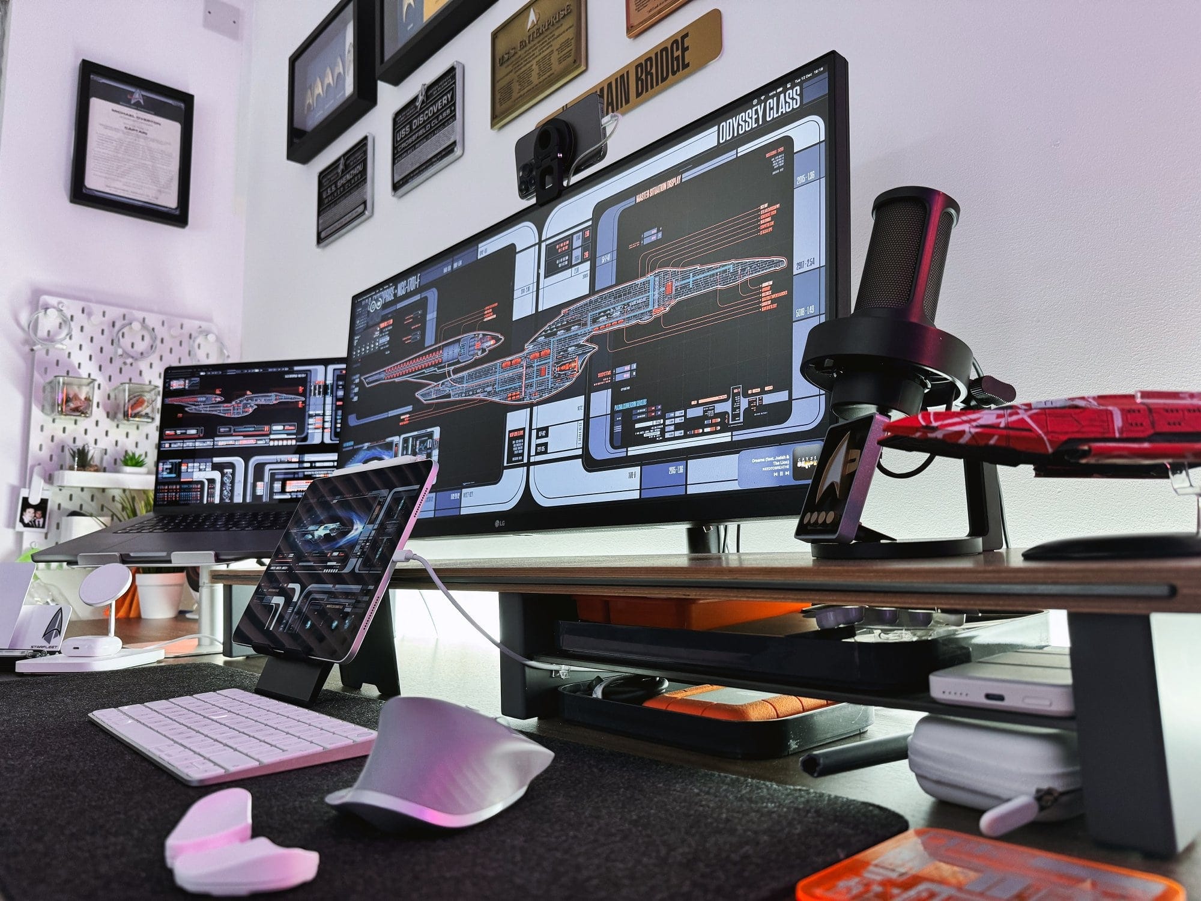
- the computer mouse at pixel [441, 767] or the orange drive case at pixel [676, 611] larger: The orange drive case
- grip width for the computer mouse at pixel [441, 767]: 7.0 centimeters
- sensor-to-orange drive case at pixel [676, 611] distance: 82.1 centimeters
